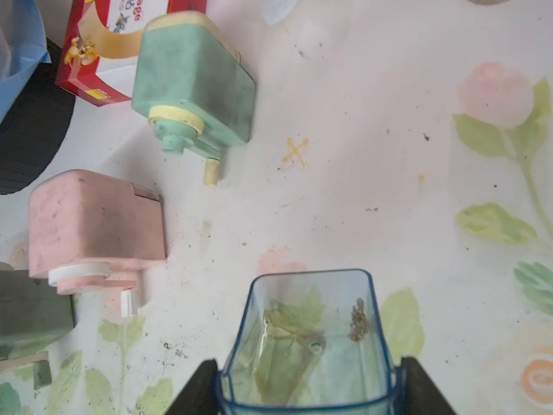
point (512, 52) or point (112, 281) in front: point (512, 52)
further back: point (98, 162) or point (530, 200): point (98, 162)
3D distance between point (512, 52) and point (546, 84): 3 cm
depth gap point (242, 307) vs point (474, 372): 7 cm
point (546, 84) distance from viewpoint: 18 cm
3D dist point (98, 162) to point (112, 281): 14 cm
Distance (point (242, 307), point (474, 372)): 16 cm
